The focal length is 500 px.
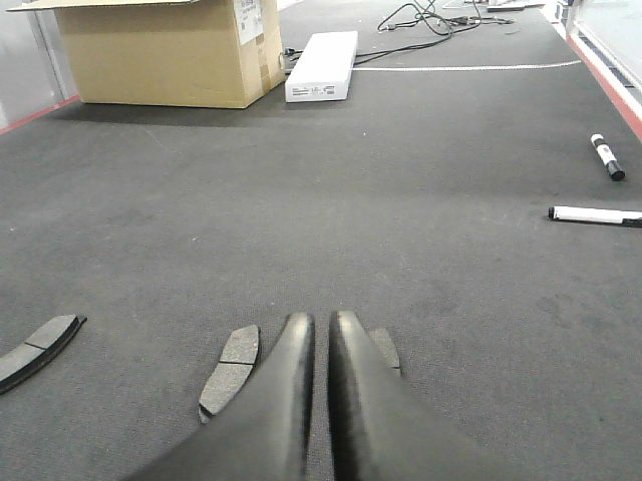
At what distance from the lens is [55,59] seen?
131.2cm

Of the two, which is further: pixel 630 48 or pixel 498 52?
pixel 498 52

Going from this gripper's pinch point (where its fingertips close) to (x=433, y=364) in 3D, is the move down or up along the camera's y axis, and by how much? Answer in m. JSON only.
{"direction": "down", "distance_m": 0.093}

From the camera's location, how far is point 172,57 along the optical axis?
1.126 metres

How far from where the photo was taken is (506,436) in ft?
1.229

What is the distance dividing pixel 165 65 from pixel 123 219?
1.837 ft

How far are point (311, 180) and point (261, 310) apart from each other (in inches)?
12.34

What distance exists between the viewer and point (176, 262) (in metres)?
0.613

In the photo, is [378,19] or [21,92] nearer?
[21,92]

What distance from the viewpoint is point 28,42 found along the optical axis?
1.215m

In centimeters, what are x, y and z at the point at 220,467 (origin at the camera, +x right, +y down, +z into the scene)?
(-1.4, 3.4, 7.0)

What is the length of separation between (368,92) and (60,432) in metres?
0.975

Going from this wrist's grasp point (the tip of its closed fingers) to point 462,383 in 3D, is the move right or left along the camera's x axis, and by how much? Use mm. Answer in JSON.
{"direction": "right", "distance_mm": 120}

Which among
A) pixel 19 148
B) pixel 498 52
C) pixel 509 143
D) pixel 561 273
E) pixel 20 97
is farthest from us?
pixel 498 52

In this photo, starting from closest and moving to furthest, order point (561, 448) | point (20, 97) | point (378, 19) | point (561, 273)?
point (561, 448)
point (561, 273)
point (20, 97)
point (378, 19)

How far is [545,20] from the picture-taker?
178.1 cm

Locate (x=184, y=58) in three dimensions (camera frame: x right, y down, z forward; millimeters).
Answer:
(-306, -373, 1119)

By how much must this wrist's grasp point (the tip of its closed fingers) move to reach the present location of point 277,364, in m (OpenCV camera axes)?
(-0.009, -0.002, -0.022)

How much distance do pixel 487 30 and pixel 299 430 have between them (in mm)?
1861

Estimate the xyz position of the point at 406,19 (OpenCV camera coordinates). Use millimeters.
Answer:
(350, -831, 2019)

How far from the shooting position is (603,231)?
23.67 inches

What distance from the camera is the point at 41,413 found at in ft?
1.410

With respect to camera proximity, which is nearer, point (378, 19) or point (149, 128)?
point (149, 128)

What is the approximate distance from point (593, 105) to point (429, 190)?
19.08 inches

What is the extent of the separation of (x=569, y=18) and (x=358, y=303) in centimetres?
150.2

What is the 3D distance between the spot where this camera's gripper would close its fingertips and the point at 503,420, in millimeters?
326

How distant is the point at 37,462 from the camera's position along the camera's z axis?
15.33 inches
